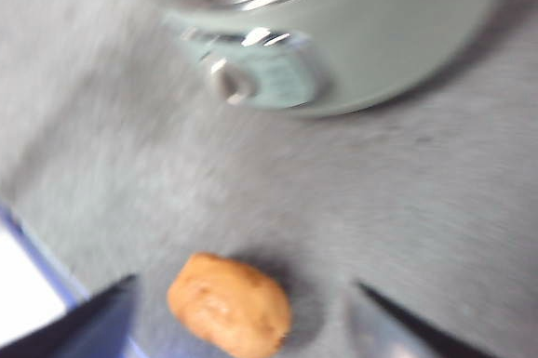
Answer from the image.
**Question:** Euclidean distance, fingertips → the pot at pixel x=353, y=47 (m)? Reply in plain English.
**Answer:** Something like 0.171 metres.

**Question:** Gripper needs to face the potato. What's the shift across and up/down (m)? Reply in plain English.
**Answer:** The move is 0.011 metres left and 0.086 metres down.

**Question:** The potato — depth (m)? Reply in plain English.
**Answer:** About 0.268 metres.

